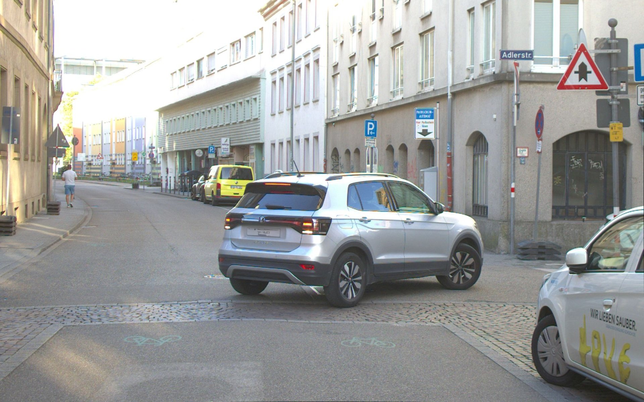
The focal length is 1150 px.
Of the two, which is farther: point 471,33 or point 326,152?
point 326,152

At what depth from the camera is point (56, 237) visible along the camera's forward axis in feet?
85.8

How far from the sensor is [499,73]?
79.6 ft

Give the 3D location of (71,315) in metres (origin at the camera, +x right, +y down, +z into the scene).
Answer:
(-2.78, 1.31, 12.88)

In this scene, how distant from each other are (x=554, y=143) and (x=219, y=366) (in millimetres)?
15343

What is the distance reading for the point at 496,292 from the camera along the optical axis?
50.0 ft

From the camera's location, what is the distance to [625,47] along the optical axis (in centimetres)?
2351

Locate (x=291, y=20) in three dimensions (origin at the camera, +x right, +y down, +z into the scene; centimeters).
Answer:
(-140, -854, 5606)

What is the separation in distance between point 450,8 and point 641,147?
6.87 m

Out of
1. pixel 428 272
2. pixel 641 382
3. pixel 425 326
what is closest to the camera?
pixel 641 382

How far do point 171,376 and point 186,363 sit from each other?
0.63m

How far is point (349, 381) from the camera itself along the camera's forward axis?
8.70 meters

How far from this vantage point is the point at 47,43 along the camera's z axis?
3778 cm

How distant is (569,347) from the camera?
8.76 meters

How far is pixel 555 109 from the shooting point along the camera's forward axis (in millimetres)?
22262

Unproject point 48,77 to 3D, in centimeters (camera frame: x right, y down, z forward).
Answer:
(-898, -392, 3794)

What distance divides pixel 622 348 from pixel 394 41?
90.7ft

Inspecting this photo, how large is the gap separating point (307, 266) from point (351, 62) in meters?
29.4

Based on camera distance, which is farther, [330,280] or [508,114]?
[508,114]

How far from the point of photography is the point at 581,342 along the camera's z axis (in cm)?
837

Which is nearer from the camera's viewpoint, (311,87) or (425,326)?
(425,326)

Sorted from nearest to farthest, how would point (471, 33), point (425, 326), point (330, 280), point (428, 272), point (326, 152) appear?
point (425, 326) → point (330, 280) → point (428, 272) → point (471, 33) → point (326, 152)

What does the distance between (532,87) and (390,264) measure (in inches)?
409
